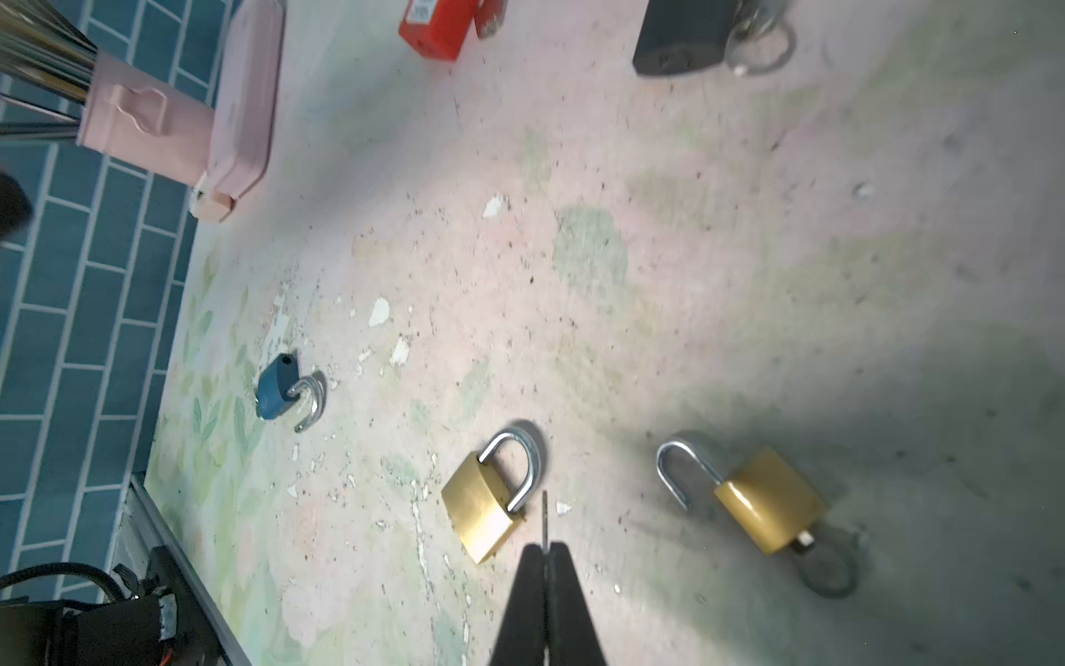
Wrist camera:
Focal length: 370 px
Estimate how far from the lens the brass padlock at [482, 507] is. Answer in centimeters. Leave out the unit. 15.7
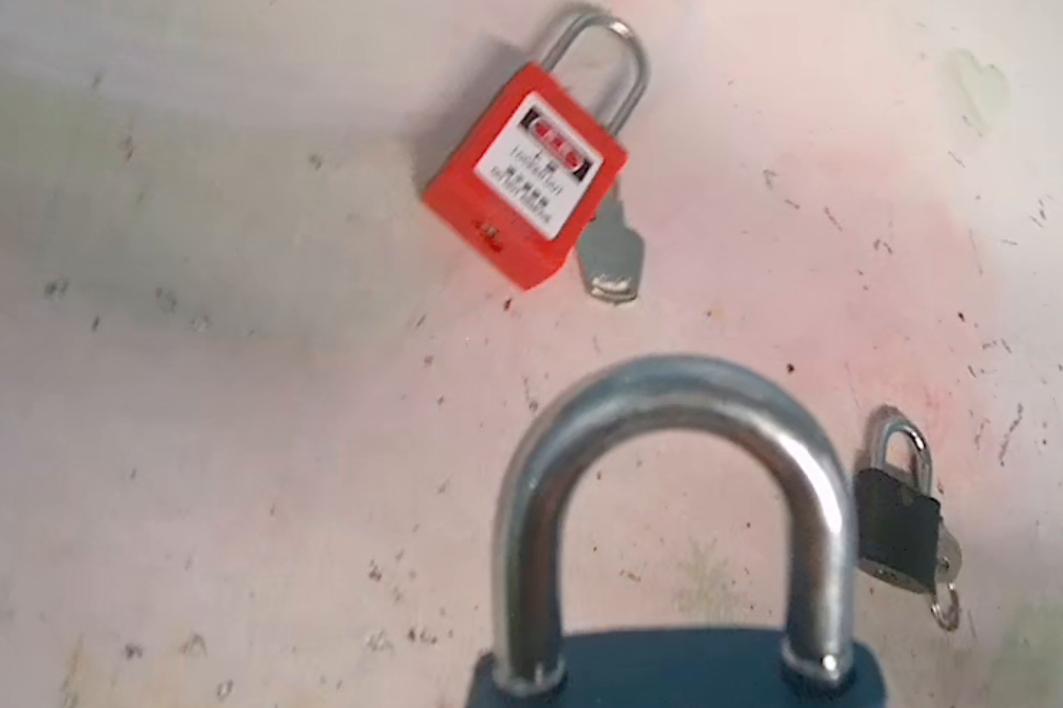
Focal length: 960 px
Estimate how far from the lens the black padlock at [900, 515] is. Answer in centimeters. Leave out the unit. 31.4
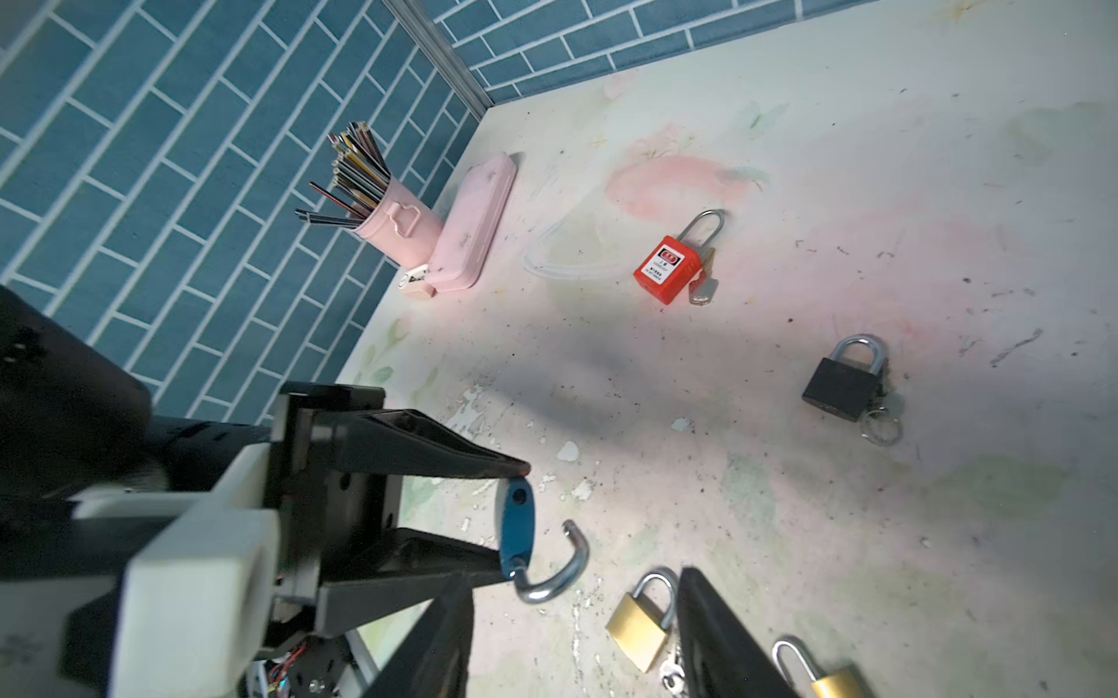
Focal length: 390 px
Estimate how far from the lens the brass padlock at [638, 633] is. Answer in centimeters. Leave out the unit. 25.4
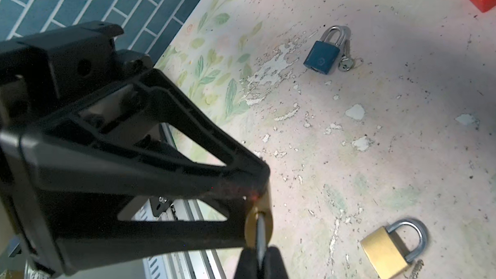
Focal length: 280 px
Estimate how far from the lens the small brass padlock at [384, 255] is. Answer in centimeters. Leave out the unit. 24.7
